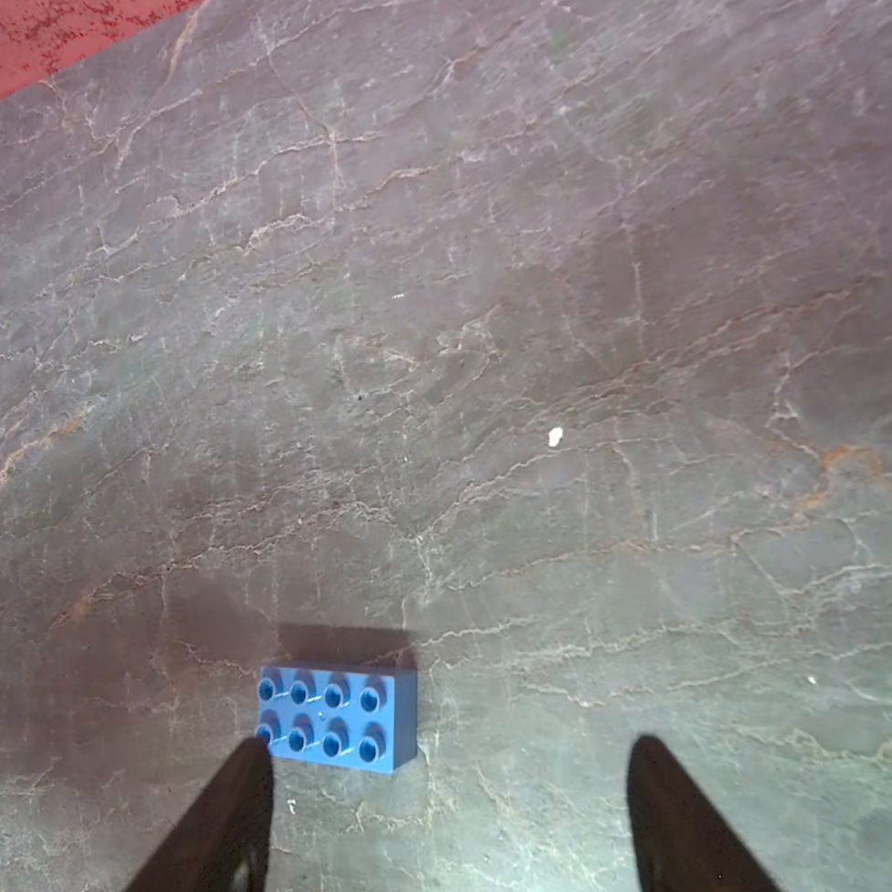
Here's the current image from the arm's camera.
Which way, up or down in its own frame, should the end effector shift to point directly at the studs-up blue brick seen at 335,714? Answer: Down.
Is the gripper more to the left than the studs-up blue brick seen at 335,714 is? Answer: No.
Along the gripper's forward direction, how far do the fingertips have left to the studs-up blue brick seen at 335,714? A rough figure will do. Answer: 4 in.
